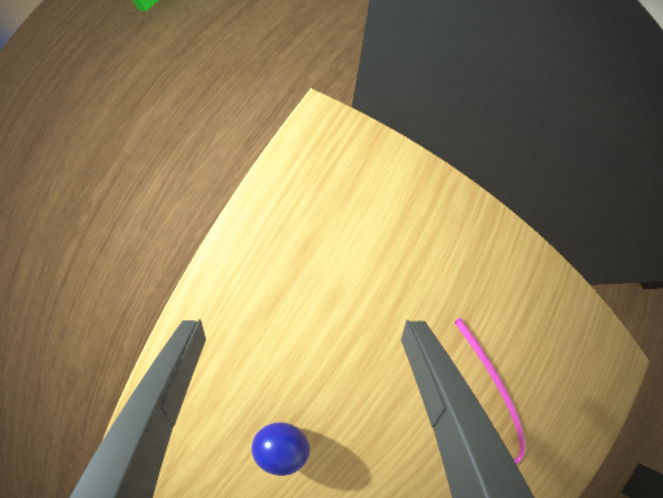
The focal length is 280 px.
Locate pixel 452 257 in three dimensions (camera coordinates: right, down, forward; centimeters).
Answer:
(9.8, 0.7, 21.6)

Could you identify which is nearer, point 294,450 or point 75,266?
point 294,450

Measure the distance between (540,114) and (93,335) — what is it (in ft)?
4.396

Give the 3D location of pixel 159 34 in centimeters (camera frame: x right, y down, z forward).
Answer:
(-81.9, -107.4, 93.1)

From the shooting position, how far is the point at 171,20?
945 mm

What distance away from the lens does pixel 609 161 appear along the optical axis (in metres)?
0.216

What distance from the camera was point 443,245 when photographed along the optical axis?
0.217 metres

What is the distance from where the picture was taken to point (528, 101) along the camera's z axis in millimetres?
241

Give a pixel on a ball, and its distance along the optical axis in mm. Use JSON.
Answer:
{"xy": [280, 449], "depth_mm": 155}

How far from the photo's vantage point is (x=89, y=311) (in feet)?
2.539

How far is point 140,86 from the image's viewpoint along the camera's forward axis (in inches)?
35.03

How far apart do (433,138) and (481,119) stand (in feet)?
0.348

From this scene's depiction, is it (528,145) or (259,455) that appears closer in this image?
(259,455)

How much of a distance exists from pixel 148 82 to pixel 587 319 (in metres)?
1.494

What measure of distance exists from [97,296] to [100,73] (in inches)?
44.71

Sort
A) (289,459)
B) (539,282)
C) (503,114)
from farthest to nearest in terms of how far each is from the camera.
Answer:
(503,114)
(539,282)
(289,459)

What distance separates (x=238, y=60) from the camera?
0.918 metres

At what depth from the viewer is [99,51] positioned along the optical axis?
2.997 ft
